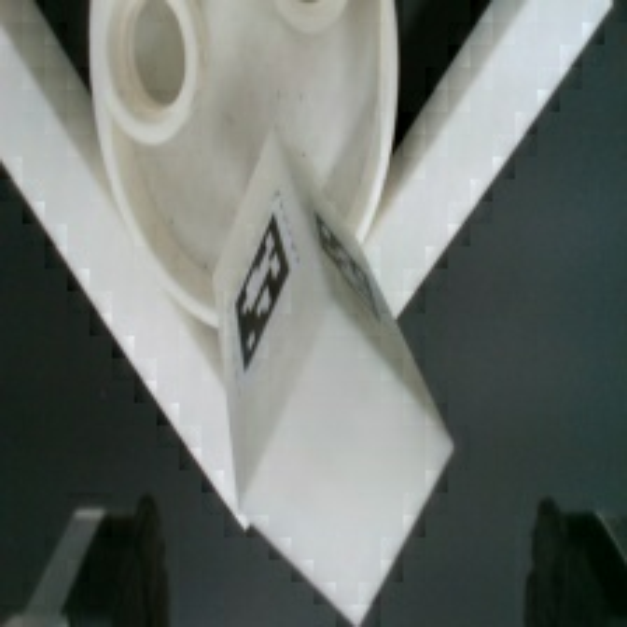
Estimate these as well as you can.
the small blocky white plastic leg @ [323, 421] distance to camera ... 98 millimetres.
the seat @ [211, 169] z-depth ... 175 millimetres.
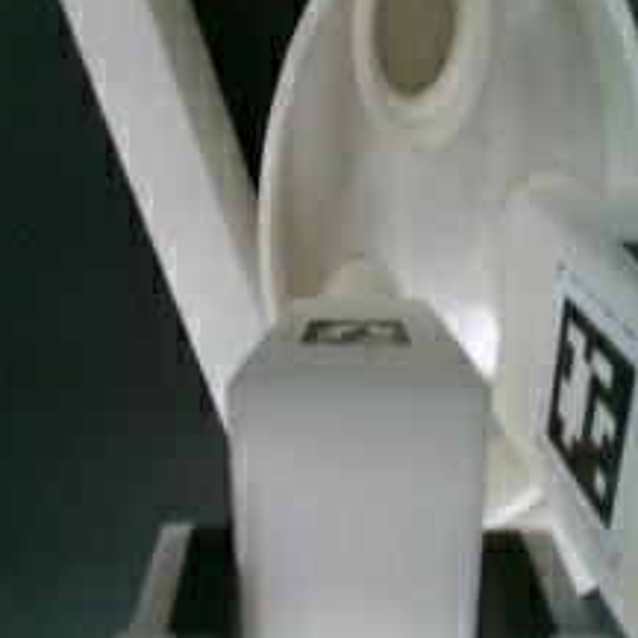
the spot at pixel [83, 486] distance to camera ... 190 millimetres.
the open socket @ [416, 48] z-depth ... 134 millimetres.
